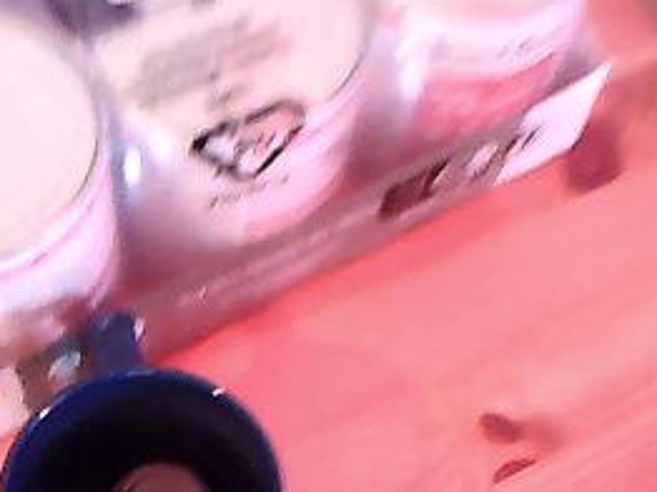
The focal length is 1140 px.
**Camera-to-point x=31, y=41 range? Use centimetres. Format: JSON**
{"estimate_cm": 35.9}

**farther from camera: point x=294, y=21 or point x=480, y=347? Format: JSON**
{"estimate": "point x=480, y=347"}

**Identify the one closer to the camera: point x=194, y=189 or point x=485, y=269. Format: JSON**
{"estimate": "point x=194, y=189"}

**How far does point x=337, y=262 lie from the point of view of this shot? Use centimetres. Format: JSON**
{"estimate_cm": 46.5}

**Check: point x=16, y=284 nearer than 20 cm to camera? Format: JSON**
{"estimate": false}

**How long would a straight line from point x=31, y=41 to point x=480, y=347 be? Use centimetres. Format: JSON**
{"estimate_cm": 21.3}

